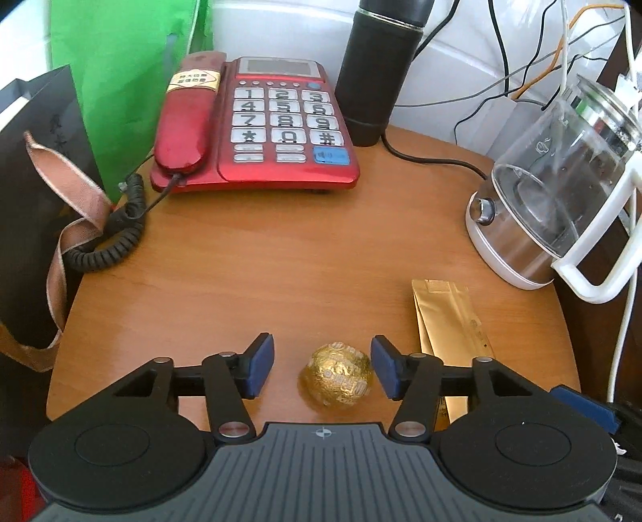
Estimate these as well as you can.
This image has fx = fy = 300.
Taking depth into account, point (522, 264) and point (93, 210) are 13.4 inches apart.
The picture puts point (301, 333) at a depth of 7.6 inches.
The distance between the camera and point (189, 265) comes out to 7.9 inches.
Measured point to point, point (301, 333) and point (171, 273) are 4.0 inches apart.
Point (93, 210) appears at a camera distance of 5.6 inches.
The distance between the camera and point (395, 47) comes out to 8.8 inches.
